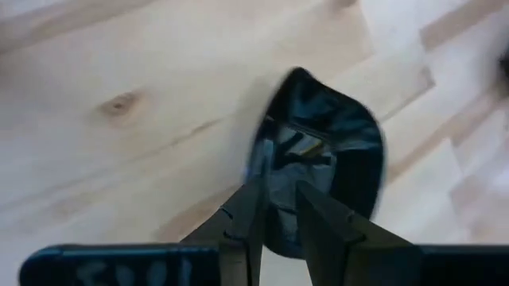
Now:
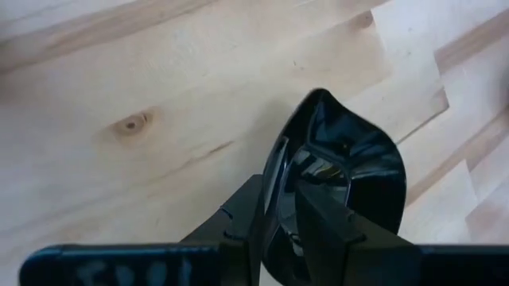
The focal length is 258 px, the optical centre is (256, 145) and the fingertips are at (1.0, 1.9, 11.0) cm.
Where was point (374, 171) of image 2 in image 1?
[355, 145]
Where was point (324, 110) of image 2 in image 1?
[304, 88]
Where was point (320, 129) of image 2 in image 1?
[302, 107]
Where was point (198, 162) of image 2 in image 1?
[186, 140]
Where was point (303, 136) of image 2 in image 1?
[286, 114]
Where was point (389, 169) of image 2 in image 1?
[369, 142]
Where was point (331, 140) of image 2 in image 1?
[313, 117]
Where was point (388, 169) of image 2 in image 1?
[368, 142]
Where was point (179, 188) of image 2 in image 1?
[168, 166]
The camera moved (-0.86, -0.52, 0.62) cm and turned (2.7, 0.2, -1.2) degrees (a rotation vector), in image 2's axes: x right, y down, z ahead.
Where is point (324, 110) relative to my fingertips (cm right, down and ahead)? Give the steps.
Same point in image 1: (304, 88)
Lens distortion: small
Corrected for the turn = (304, 88) rotated by (-2.7, -0.2, 1.2) degrees = (304, 102)
Parallax in x = 304 − 324 = -20 px
Pixels from centre = 304 − 256 = 48 px
Depth = (focal length × move right − pixels from centre × move ahead) / parallax = (258 × (-0.86) − 48 × 0.62) / (-20) = (-221.88 − 29.76) / (-20) = -251.64 / (-20) = 12.6 cm
Right of the camera = (x − centre x) × depth / focal length = (324 − 256) × 12.6 / 258 = 3.3 cm
Down from the camera = (y − centre y) × depth / focal length = (110 − 145) × 12.6 / 258 = -1.7 cm
Offset = (right, down, depth) − fingertips = (3.3, -1.7, 12.6) − (1.0, 1.9, 11.0) = (2.3, -3.6, 1.6) cm
Between the fingers? no
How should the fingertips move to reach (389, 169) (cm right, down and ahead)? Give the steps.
Same point in image 1: (369, 142)
Lens distortion: small
Corrected for the turn = (369, 142) rotated by (-2.7, -0.2, 1.2) degrees = (368, 157)
Parallax in x = 368 − 389 = -21 px
Pixels from centre = 368 − 256 = 112 px
Depth = (focal length × move right − pixels from centre × move ahead) / parallax = (258 × (-0.86) − 112 × 0.62) / (-21) = (-221.88 − 69.44) / (-21) = -291.32 / (-21) = 13.9 cm
Right of the camera = (x − centre x) × depth / focal length = (389 − 256) × 13.9 / 258 = 7.2 cm
Down from the camera = (y − centre y) × depth / focal length = (169 − 145) × 13.9 / 258 = 1.3 cm
Offset = (right, down, depth) − fingertips = (7.2, 1.3, 13.9) − (1.0, 1.9, 11.0) = (6.2, -0.6, 2.9) cm
Between the fingers? no
